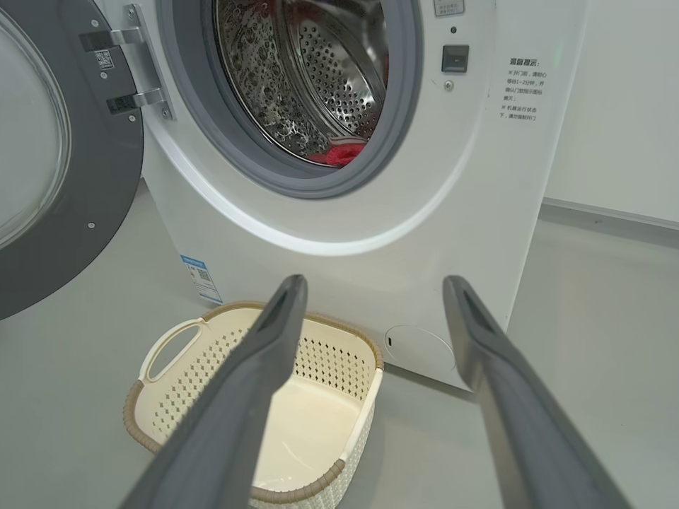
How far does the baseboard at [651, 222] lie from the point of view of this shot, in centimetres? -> About 76 cm from the camera.
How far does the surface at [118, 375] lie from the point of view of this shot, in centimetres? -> About 62 cm from the camera.
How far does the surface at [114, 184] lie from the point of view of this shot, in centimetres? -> About 46 cm from the camera.
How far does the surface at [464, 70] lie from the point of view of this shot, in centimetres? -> About 30 cm from the camera.
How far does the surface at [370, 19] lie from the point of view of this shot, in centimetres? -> About 66 cm from the camera.
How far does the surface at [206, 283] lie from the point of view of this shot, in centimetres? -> About 67 cm from the camera.
